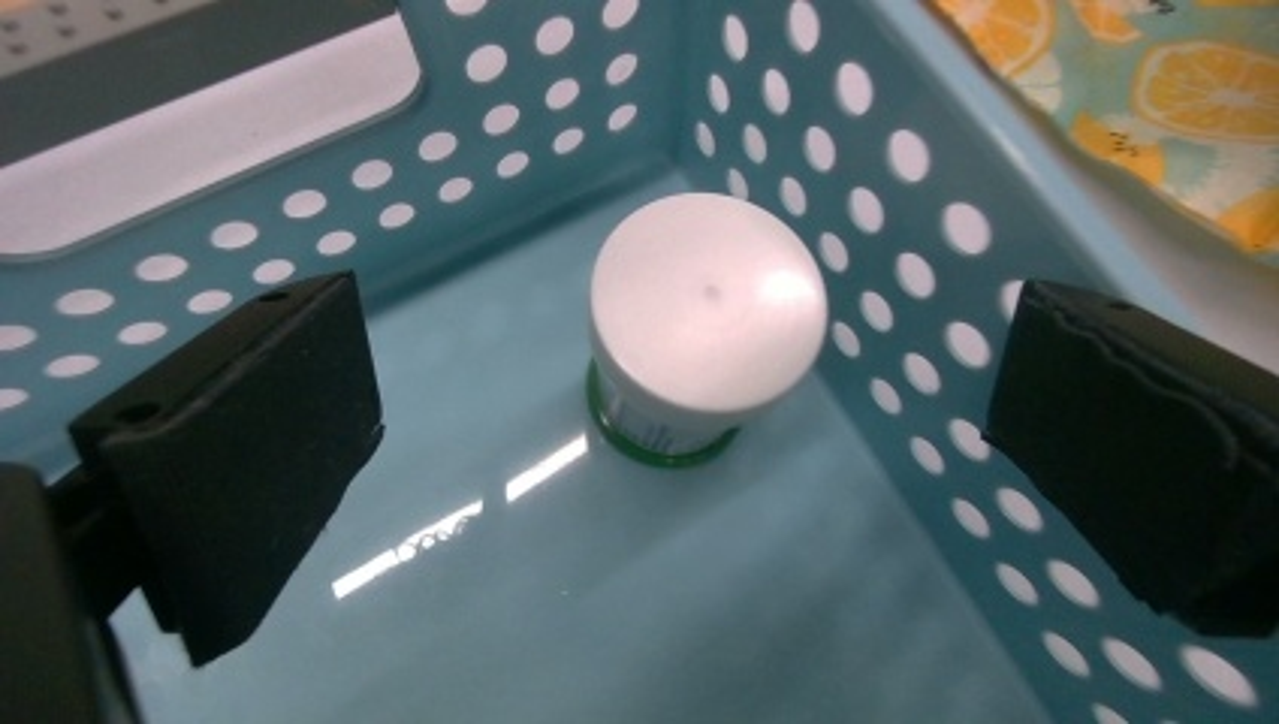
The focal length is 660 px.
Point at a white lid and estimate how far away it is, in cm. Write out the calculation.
Position in the image: (710, 321)
Endpoints: (592, 324), (825, 324)
Span in the image = 825 - 592 = 233 px
Real span: about 3.9 cm
Distance = focal length * real span / span in the image = 660 * 3.9 / 233 = 11.0 cm
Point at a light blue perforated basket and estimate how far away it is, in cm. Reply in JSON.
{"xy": [939, 212], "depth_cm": 10.5}
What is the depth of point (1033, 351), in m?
0.077
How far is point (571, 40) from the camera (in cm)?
13.3
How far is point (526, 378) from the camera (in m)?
0.160
